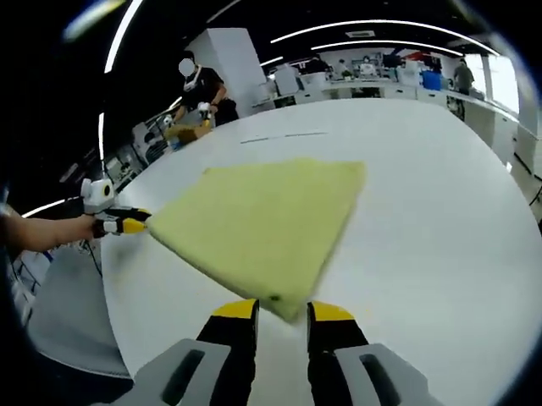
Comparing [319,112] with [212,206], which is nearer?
[212,206]

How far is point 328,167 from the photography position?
25.9 cm

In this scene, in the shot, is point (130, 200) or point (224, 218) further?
point (130, 200)

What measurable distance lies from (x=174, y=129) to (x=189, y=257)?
1.305 m

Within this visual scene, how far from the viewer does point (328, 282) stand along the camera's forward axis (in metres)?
0.133

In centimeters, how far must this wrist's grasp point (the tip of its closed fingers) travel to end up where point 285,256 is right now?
4.0

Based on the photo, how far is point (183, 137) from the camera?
109.9cm

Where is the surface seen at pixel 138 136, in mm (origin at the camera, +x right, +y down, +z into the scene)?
(-4196, -2421, 3677)

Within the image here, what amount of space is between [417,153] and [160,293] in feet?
1.429

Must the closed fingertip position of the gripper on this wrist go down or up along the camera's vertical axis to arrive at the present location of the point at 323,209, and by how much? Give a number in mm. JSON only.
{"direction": "up", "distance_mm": 65}

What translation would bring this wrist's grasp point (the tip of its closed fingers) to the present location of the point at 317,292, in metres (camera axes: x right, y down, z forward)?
(0.018, 0.002, 0.002)

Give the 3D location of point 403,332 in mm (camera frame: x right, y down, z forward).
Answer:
(84, 78, 82)

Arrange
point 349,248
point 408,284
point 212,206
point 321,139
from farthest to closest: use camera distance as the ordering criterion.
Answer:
point 321,139, point 212,206, point 349,248, point 408,284

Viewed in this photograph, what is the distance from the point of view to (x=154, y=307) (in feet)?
0.511

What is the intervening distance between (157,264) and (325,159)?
1.035 ft

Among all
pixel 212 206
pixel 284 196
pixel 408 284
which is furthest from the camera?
pixel 212 206

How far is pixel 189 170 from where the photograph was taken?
0.520 metres

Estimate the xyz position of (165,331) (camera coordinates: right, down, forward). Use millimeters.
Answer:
(-118, 117, 129)

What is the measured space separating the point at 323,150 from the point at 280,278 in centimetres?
26.2

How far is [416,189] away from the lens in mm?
173

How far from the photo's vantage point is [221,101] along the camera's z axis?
1.295m

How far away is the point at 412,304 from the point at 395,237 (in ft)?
0.216

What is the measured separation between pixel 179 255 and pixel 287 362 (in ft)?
0.629

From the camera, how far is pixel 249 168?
0.338 metres

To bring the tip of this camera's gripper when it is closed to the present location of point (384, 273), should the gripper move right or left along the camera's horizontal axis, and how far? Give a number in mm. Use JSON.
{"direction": "right", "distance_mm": 71}

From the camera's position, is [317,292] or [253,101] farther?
[253,101]

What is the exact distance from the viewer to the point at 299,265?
150mm
